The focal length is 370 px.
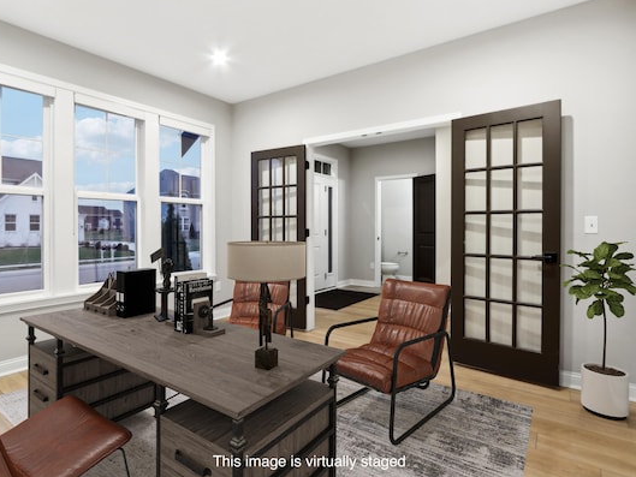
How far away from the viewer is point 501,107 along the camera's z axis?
3162 millimetres

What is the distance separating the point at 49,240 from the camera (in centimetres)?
334

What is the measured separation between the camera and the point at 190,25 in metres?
3.11

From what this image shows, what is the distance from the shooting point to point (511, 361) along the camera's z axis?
3.08m

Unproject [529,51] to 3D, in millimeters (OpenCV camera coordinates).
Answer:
(1724, -1534, 3049)

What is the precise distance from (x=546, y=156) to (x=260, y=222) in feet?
10.4

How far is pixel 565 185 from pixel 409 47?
1.86m

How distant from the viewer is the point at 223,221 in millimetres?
4986

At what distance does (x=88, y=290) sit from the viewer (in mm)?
3620

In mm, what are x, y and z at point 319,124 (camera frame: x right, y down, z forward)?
(9, -1330, 4285)

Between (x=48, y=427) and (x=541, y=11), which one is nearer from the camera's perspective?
(x=48, y=427)

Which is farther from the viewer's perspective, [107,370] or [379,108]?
[379,108]

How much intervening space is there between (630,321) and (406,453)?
195 centimetres

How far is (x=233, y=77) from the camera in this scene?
13.7 feet

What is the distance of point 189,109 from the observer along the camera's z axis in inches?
179

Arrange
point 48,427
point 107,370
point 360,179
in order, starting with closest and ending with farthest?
1. point 48,427
2. point 107,370
3. point 360,179

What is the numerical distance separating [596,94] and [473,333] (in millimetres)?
2107

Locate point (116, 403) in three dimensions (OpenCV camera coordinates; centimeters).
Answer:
(-122, 100, 222)

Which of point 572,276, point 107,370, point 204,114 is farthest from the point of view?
point 204,114

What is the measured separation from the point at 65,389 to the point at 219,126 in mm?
3768

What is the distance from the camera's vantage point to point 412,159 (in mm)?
6880

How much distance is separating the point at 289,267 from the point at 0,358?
3.12 meters

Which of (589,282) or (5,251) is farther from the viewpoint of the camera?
(5,251)
